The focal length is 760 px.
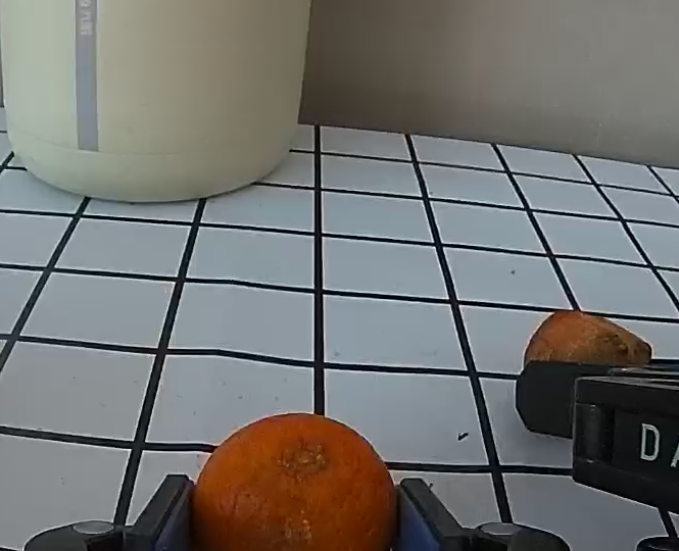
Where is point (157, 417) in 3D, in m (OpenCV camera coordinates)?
(-0.049, 0.038, 0.199)

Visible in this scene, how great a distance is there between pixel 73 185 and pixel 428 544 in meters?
0.23

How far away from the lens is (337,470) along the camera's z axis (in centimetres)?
13.5

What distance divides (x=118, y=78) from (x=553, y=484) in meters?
0.20

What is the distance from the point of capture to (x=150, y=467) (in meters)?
0.18

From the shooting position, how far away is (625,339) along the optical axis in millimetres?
198

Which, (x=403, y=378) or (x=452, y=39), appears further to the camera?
(x=452, y=39)

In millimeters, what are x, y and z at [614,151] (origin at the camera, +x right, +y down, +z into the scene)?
(165, -75, 436)

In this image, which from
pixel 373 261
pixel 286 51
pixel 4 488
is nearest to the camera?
pixel 4 488

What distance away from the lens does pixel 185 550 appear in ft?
0.41

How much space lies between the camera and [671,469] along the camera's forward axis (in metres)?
0.11

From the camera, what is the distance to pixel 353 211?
31.4 centimetres

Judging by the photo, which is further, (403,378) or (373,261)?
(373,261)

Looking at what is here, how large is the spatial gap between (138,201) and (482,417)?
0.16 m

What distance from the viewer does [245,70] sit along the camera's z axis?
28.7cm

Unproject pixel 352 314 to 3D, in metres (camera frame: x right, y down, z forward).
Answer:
(0.004, 0.013, 0.251)

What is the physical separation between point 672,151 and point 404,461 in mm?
330

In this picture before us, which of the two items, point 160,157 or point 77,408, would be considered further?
point 160,157

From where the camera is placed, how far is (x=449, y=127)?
42.7cm

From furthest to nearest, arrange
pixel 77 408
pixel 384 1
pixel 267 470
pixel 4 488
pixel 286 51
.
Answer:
pixel 384 1 → pixel 286 51 → pixel 77 408 → pixel 4 488 → pixel 267 470

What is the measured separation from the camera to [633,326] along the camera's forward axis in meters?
0.27

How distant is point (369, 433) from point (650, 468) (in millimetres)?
99

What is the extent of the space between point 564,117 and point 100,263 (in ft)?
0.93
